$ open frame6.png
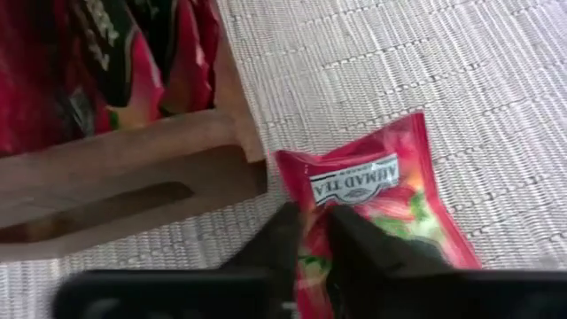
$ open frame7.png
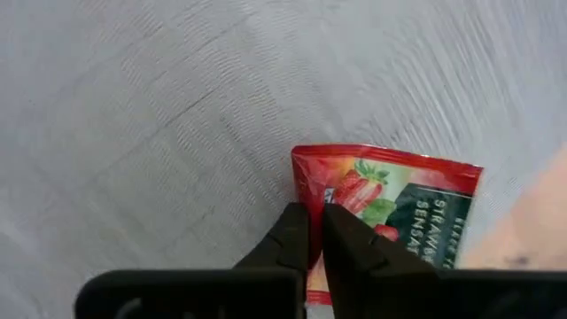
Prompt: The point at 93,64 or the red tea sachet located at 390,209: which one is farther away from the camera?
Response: the red tea sachet located at 390,209

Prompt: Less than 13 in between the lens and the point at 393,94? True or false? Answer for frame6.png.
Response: true

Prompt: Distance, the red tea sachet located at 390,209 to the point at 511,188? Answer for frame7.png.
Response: roughly 3 in

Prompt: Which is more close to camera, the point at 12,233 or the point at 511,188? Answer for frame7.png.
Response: the point at 12,233

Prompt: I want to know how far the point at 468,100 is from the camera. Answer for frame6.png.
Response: roughly 7 in

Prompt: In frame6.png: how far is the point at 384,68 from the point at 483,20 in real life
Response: roughly 3 in

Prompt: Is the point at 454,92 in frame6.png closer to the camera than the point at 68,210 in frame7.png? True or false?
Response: false

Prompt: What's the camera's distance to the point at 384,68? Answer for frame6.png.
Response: roughly 7 in

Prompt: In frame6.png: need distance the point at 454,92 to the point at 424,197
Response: roughly 3 in

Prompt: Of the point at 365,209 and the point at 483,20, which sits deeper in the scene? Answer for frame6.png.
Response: the point at 483,20

